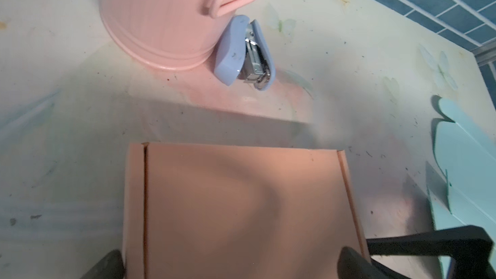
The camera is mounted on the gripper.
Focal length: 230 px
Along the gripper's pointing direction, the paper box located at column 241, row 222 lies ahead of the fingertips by 0.9 in.
